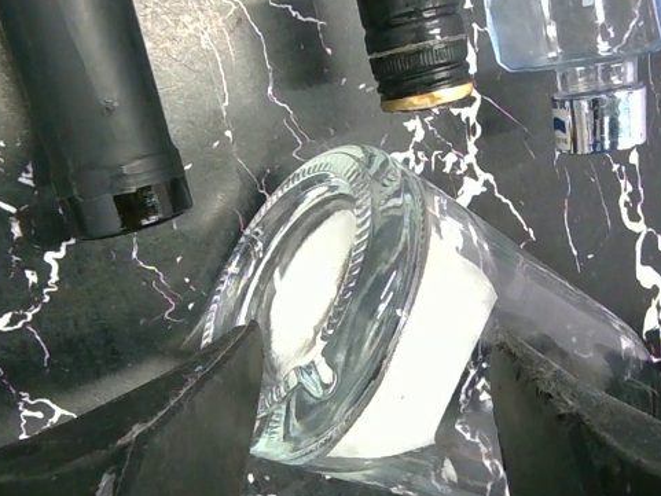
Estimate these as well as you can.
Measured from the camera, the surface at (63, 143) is 135 mm away.
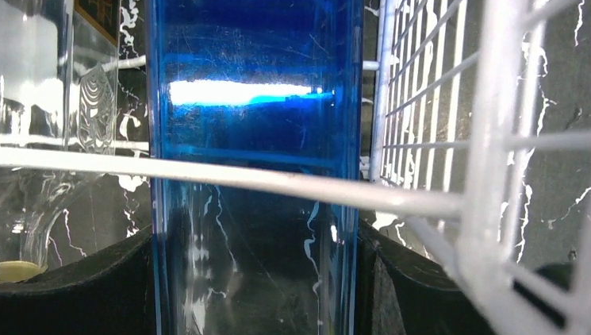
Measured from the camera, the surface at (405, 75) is 160 mm away.
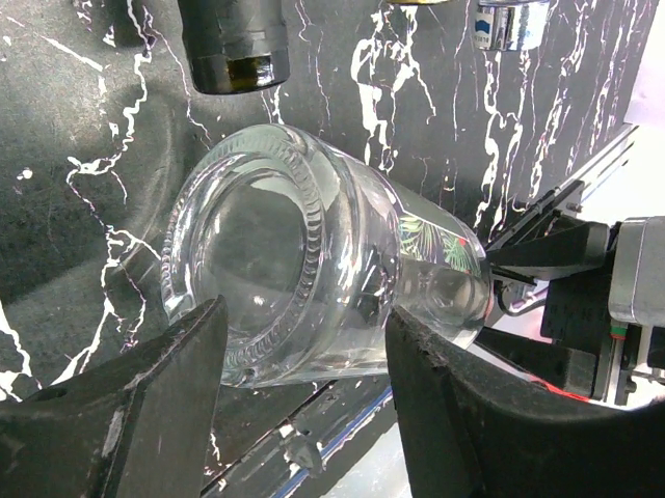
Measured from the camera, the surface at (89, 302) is 169 mm away.
